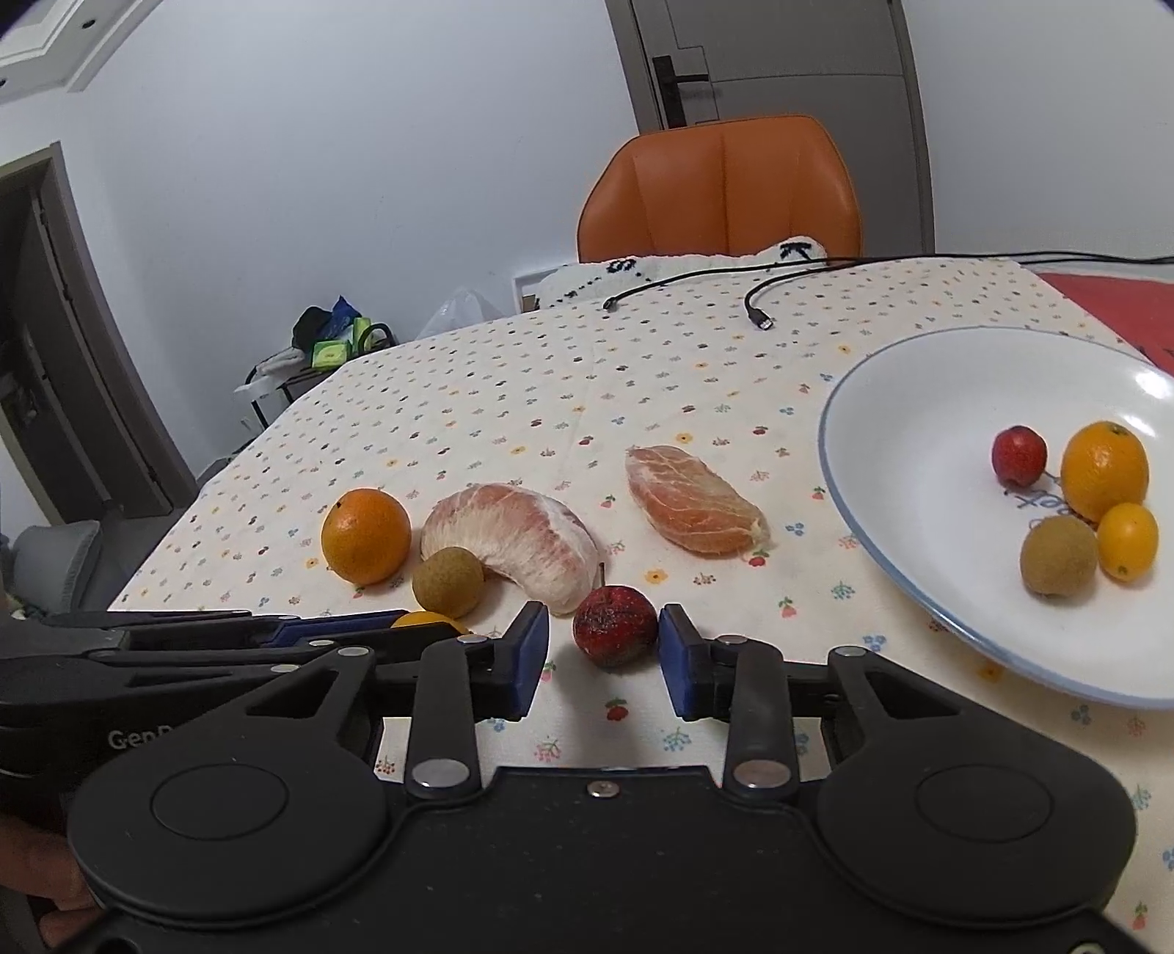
Which object has the greater depth, the brown longan-type fruit at x=1059, y=555 or the small red fruit at x=1018, y=456?
the small red fruit

closer one? the white plate at x=910, y=412 / the red hawthorn-like fruit at x=615, y=626
the red hawthorn-like fruit

Tell me the distance between the white plate at x=910, y=412 and the red hawthorn-like fruit at x=615, y=626.
about 15.0 centimeters

Please work out how wide the red hawthorn-like fruit at x=615, y=626 is.
about 2.5 centimeters

